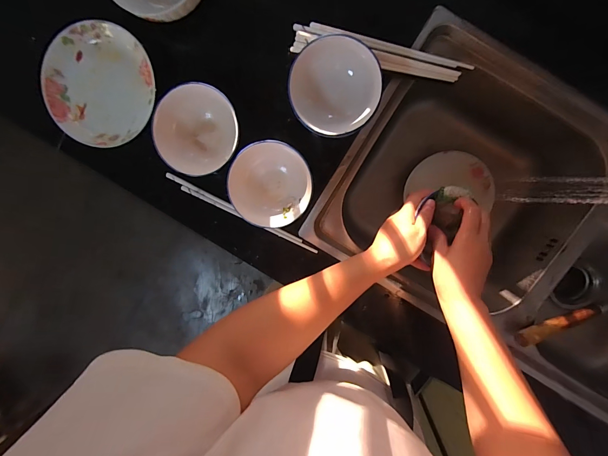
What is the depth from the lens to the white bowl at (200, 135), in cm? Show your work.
Edges: (195, 82), (195, 177)
True span across the view: about 14.2 cm
Apparent span = 177 - 82 = 95 px
Focal length: about 320 px
Depth = focal length * true span / apparent span = 320 * 14.2 / 95 = 47.8 cm
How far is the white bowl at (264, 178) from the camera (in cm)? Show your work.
Edges: (269, 140), (269, 228)
True span across the view: about 13.5 cm
Apparent span = 228 - 140 = 88 px
Depth = focal length * true span / apparent span = 320 * 13.5 / 88 = 49.1 cm
